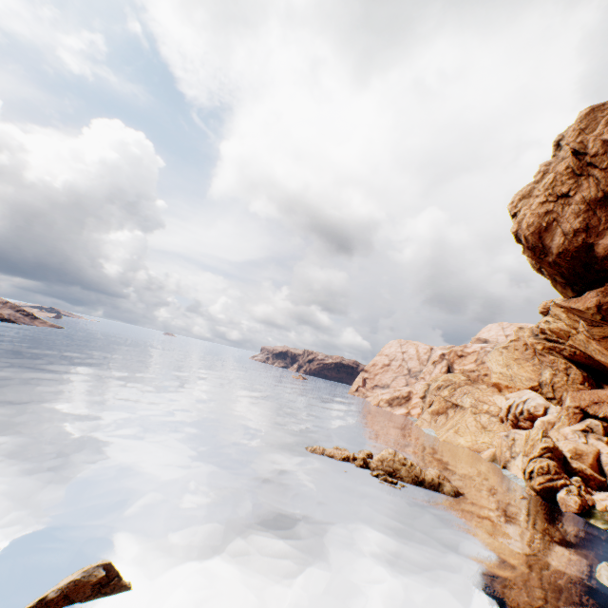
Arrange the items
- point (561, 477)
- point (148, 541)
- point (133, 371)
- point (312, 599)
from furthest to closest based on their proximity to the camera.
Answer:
1. point (133, 371)
2. point (561, 477)
3. point (148, 541)
4. point (312, 599)

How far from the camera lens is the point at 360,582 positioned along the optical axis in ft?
52.5

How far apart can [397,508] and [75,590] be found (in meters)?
23.1

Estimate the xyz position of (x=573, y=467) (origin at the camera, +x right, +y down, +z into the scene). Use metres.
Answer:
(34.52, 21.01, 38.97)

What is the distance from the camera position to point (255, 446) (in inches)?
1323

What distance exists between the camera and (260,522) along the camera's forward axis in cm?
1952

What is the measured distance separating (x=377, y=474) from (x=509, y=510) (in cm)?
1395

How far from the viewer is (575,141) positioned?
830 inches

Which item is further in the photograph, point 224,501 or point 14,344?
point 14,344

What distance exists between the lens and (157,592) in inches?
501

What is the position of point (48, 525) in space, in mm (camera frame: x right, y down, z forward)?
(-12638, 10991, 15062)

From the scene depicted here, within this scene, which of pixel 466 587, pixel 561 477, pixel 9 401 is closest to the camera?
pixel 466 587

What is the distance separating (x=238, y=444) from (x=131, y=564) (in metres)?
19.8

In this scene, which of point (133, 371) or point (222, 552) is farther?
point (133, 371)

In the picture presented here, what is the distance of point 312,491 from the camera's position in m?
25.7

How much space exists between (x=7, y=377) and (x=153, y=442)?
2622cm

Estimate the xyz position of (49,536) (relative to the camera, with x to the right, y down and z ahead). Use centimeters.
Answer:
(-1206, 1102, 1442)

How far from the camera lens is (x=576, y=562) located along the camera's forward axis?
23.6 meters

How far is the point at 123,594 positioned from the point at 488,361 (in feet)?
276

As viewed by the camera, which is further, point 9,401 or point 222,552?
point 9,401

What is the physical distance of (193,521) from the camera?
59.3 feet

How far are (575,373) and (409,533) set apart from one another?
5093 cm

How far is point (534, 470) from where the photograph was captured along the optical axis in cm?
3872
